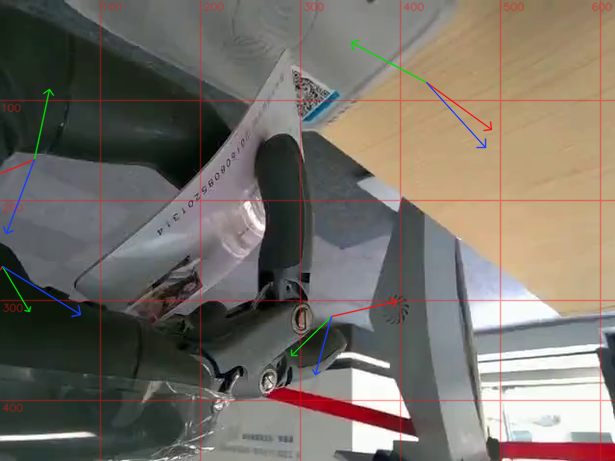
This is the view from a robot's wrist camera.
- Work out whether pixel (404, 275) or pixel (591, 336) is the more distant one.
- pixel (591, 336)
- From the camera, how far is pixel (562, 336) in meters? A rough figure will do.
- 3.1 m
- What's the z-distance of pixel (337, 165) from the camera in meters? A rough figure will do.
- 1.5 m
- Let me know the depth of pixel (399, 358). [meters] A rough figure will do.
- 1.2 m
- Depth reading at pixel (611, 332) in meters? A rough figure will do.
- 3.0 m
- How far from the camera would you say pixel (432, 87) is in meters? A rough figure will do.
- 0.2 m
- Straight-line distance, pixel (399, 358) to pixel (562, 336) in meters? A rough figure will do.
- 2.5 m
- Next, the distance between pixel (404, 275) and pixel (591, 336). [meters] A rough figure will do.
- 2.4 m
